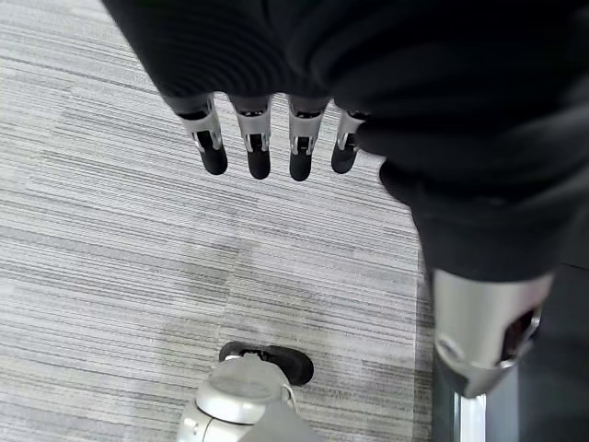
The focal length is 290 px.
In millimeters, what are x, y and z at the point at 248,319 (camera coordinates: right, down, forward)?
(-111, 176, 610)

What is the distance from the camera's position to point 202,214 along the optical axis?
0.648 meters

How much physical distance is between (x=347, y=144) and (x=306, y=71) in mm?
78

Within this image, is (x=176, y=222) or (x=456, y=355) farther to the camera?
(x=176, y=222)

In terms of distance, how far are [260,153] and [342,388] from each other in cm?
57.1

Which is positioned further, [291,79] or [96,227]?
[96,227]

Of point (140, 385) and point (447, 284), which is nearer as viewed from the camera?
point (447, 284)

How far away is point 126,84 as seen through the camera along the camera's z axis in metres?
0.702

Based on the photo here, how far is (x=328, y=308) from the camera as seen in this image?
0.640 meters

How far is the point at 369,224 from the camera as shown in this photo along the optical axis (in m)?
0.709

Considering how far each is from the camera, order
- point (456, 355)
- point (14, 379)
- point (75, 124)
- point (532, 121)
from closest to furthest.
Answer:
point (532, 121)
point (456, 355)
point (14, 379)
point (75, 124)

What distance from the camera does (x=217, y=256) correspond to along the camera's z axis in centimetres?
63.2

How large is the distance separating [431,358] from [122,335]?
2.132ft

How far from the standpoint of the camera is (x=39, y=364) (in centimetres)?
51.7

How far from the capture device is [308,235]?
675 millimetres

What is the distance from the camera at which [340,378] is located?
0.609 meters

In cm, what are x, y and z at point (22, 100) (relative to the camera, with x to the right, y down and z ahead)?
(-62.8, -30.5, 64.3)

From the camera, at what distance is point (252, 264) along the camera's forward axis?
0.638 meters

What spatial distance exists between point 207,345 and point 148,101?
0.584 meters

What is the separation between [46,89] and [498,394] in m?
1.112

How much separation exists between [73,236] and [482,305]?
28.71 inches

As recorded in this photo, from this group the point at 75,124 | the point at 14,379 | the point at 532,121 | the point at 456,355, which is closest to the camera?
the point at 532,121

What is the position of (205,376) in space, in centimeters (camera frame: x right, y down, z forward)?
(-19.0, 27.7, 57.4)
